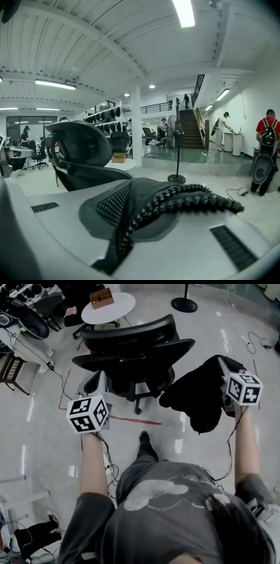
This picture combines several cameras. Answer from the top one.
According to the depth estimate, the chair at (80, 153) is 25.5 cm from the camera.
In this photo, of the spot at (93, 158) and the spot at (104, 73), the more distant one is the spot at (104, 73).
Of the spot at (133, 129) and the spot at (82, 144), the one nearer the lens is the spot at (82, 144).
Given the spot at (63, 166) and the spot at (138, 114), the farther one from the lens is the spot at (138, 114).
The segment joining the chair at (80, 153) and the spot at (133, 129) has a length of 230.9 cm.
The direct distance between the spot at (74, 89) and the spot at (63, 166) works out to 370.4 cm.
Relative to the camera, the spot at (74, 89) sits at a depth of 233.9 cm.
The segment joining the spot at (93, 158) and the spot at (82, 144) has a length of 6.3 cm.
